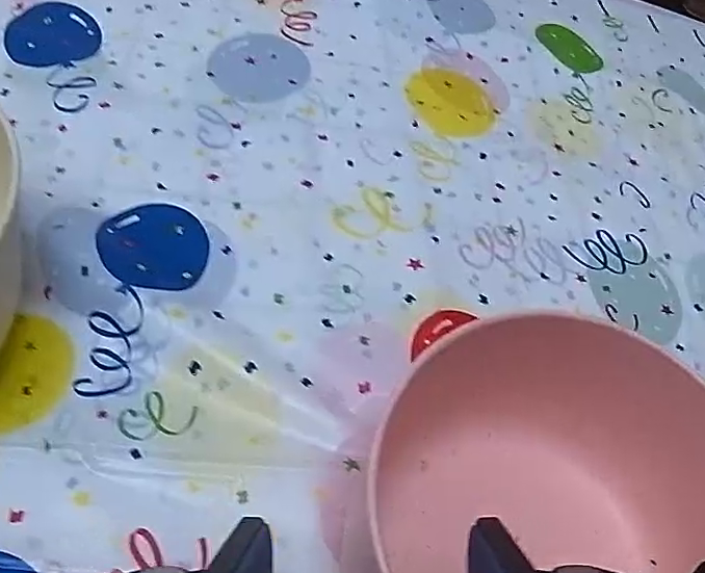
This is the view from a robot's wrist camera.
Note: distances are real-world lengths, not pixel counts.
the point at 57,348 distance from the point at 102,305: 2.0 centimeters
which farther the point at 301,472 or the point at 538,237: the point at 538,237
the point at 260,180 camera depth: 27.7 centimeters
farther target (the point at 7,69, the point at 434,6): the point at 434,6
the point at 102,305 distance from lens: 22.7 centimeters
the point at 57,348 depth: 21.4 centimeters
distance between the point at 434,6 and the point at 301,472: 26.3 centimeters
